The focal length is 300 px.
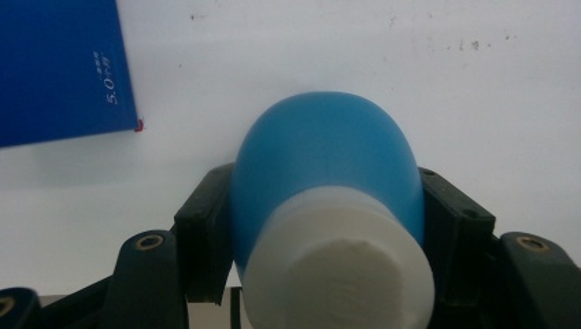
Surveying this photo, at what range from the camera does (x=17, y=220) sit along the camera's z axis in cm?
24.2

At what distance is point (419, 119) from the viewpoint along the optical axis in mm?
220

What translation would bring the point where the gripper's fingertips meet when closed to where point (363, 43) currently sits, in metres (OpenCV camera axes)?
(0.042, -0.094, 0.096)

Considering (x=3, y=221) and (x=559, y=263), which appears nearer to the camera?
(x=559, y=263)

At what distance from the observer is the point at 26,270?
25.4 cm

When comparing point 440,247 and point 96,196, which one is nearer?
point 440,247

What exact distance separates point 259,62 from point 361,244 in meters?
0.184

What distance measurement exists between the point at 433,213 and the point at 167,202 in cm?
20.9

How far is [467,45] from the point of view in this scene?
0.681 feet

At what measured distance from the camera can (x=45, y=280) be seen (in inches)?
10.11

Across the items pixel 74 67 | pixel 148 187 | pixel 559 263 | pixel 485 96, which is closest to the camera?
pixel 559 263

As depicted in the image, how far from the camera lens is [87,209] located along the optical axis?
24.0 cm

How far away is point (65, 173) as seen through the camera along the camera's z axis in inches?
9.19

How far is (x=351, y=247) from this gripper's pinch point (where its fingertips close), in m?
0.056

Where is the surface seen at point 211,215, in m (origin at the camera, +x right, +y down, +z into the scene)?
(-0.020, 0.013, 0.075)

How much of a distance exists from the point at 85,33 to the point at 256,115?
0.377ft

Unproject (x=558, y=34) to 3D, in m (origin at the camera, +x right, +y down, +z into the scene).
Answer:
(0.185, -0.090, 0.204)

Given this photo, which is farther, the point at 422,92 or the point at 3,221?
the point at 3,221

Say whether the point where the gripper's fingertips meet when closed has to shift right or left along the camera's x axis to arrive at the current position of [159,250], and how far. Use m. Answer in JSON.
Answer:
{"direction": "left", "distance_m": 0.039}

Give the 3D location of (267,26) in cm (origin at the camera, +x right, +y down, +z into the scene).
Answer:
(-1.6, -9.8, 21.0)

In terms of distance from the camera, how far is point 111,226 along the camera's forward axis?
244 mm

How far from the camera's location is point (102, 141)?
22.8 cm

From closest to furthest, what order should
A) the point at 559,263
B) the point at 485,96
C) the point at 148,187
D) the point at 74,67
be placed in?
the point at 559,263 < the point at 74,67 < the point at 485,96 < the point at 148,187

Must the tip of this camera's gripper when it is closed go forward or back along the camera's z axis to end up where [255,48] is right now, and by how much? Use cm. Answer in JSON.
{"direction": "forward", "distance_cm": 10.0}

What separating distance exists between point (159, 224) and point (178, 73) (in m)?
0.121

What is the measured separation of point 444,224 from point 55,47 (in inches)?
7.75

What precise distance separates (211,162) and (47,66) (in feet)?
0.370
